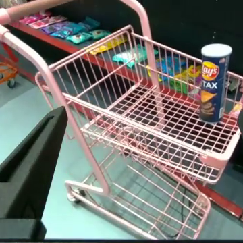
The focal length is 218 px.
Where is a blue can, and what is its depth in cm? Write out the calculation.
Location: (213, 82)
Edge pixels: (207, 122), (217, 43)
Apparent size = sqrt((217 - 207)**2 + (122 - 43)**2) = 80 px
True size ~ 21.2 cm
Depth = focal length * true size / apparent size = 218 * 21.2 / 80 = 57.8 cm
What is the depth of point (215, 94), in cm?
56.1
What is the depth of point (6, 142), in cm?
141.3
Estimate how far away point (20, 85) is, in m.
1.84
